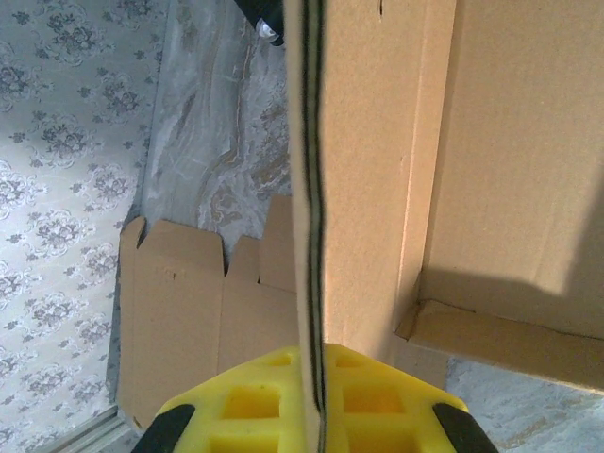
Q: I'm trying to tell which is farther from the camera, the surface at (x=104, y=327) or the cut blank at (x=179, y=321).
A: Of the pair the surface at (x=104, y=327) and the cut blank at (x=179, y=321), the one farther out is the surface at (x=104, y=327).
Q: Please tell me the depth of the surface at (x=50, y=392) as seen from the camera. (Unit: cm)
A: From where the picture was taken, the surface at (x=50, y=392) is about 53.2 centimetres away.
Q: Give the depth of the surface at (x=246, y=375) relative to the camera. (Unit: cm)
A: Along the camera's viewing axis, the surface at (x=246, y=375) is 7.4 centimetres out.
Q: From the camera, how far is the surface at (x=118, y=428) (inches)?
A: Looking through the camera, the surface at (x=118, y=428) is about 25.1 inches away.
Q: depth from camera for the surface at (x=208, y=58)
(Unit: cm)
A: The distance between the lens and the surface at (x=208, y=58) is 43.3 centimetres.
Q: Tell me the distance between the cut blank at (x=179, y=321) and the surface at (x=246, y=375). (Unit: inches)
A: Between the cut blank at (x=179, y=321) and the surface at (x=246, y=375), the distance is 17.9 inches.
